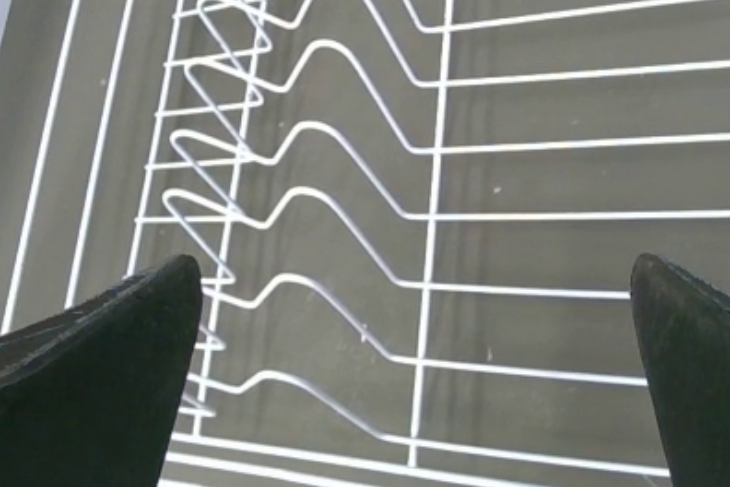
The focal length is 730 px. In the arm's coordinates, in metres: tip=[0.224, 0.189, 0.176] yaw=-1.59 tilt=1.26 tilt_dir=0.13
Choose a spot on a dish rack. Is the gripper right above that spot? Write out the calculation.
Dish rack: pixel (489, 54)
Going straight down, the gripper lands at: (590, 350)
Gap right in the image ≈ -0.036 m
Gap up in the image ≈ 0.136 m
Image right, in the arm's axes = (cos(yaw), sin(yaw)) = (cos(-1.59), sin(-1.59)) = (-0.019, -1.000)
Image up, in the arm's axes = (-sin(yaw), cos(yaw)) = (1.000, -0.019)
Move = gap right * image right + gap up * image up = -0.036 * (-0.019, -1.000) + 0.136 * (1.000, -0.019) = (0.137, 0.033) m
New position = tip + move = (0.224, 0.189) + (0.137, 0.033) = (0.361, 0.222) m
Length of the move = sqrt(0.137^2 + 0.033^2) = 0.141 m
Lined up (within 0.02 m)? 0.141 >= 0.02, so no
